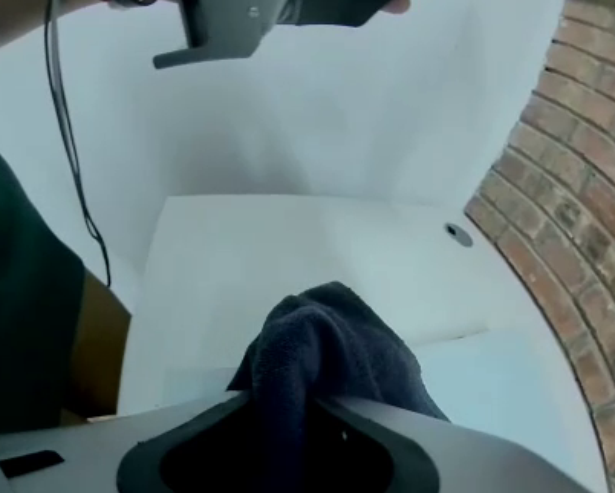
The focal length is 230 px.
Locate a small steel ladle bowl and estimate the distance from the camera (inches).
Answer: Not in frame.
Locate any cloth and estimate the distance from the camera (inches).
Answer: (318, 345), 4.1 inches
